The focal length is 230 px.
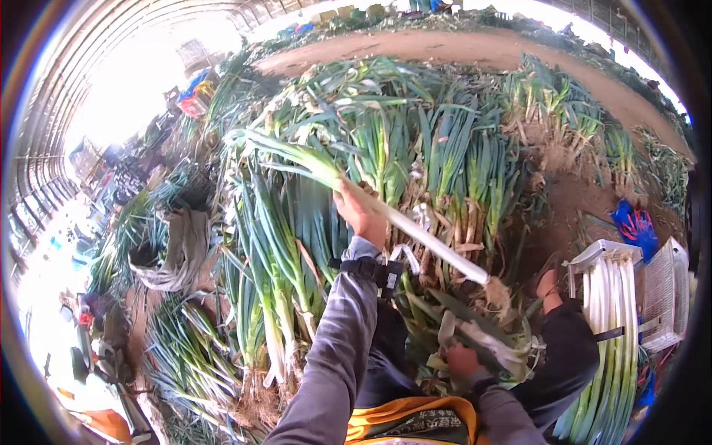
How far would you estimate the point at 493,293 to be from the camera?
37.1cm

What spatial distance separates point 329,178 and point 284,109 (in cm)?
92.5

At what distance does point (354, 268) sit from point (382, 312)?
0.100 metres

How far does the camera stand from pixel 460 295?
71.9cm

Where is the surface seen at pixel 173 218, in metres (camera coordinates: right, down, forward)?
(-1.097, -0.019, 1.055)

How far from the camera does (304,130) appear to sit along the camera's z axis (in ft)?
3.583

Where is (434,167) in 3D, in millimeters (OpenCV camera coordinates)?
(344, -234, 937)

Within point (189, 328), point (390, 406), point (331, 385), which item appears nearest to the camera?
point (331, 385)

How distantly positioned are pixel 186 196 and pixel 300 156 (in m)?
1.316

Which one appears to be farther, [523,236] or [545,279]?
[523,236]

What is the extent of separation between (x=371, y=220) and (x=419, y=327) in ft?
1.555

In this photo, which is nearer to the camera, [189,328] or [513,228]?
[513,228]

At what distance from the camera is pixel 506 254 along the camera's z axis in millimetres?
747

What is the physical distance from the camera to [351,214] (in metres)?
0.428

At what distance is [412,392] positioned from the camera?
37.8 centimetres

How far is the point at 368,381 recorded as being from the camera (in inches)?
14.24

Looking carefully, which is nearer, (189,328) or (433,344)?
(433,344)

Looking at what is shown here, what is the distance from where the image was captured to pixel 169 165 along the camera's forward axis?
2208mm

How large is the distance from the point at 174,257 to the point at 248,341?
687mm

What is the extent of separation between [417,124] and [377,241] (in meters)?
0.960

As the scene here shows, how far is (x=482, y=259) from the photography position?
0.733 metres

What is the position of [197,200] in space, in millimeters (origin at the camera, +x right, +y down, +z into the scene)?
(-1199, -161, 1428)

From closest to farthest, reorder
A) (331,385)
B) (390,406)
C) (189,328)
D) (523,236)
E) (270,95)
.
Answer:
(331,385) → (390,406) → (523,236) → (189,328) → (270,95)
